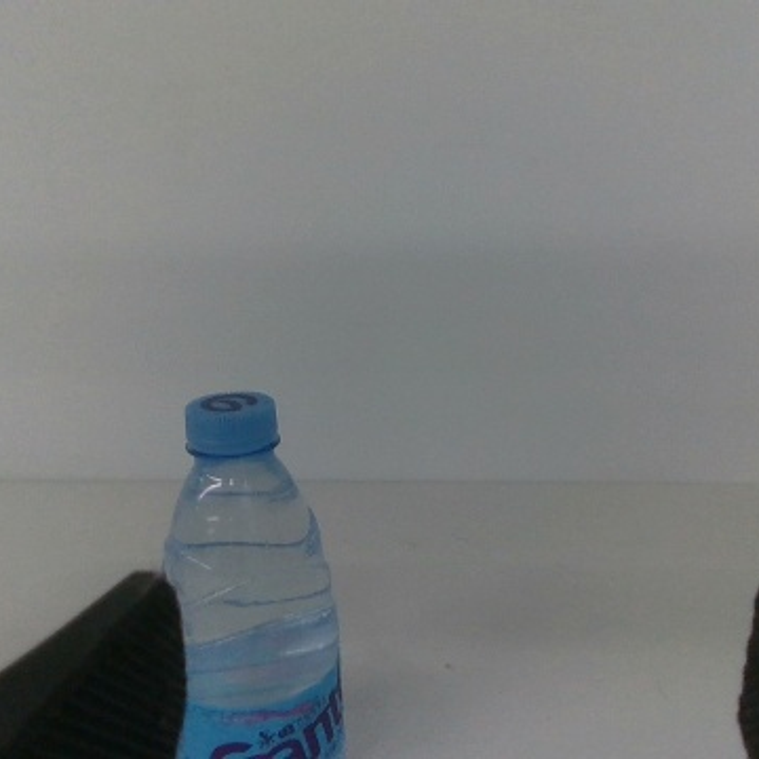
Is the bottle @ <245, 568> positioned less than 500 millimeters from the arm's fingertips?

yes

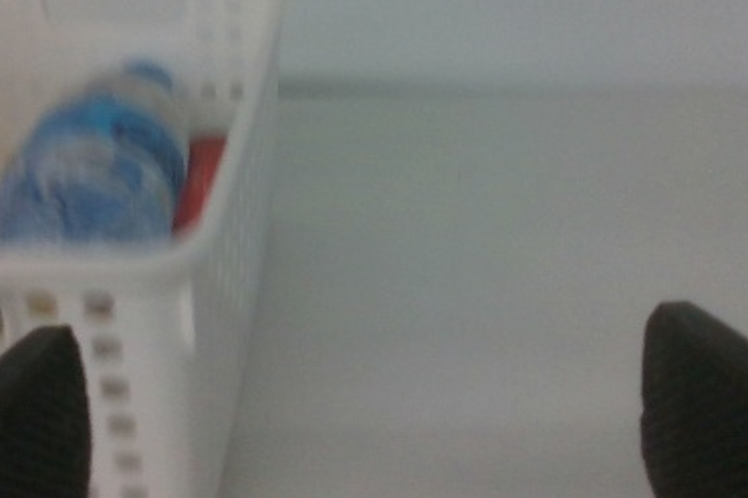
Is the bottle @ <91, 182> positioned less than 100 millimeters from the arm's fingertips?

no

